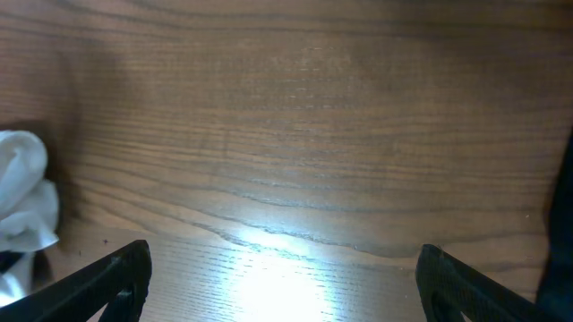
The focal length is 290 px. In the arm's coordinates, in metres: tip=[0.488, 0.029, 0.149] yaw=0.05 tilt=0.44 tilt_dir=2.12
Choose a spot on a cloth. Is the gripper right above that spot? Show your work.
Cloth: at (29, 195)
Spot straight below the gripper: (325, 193)
Offset right in the image ≈ -0.296 m
Offset up in the image ≈ -0.012 m
Image right, in the arm's axes = (cos(yaw), sin(yaw)) = (cos(0.05), sin(0.05)) = (0.999, 0.050)
Image up, in the arm's axes = (-sin(yaw), cos(yaw)) = (-0.050, 0.999)
Move = offset right × image right + offset up × image up = -0.296 × (0.999, 0.050) + (-0.012) × (-0.050, 0.999) = (-0.295, -0.027) m
Target = tip + move = (0.488, 0.029) + (-0.295, -0.027) = (0.193, 0.002) m
Length of the move = √((-0.295)² + (-0.027)²) = 0.296 m
Lined up (within 0.02 m)? 0.296 ≥ 0.02, so no
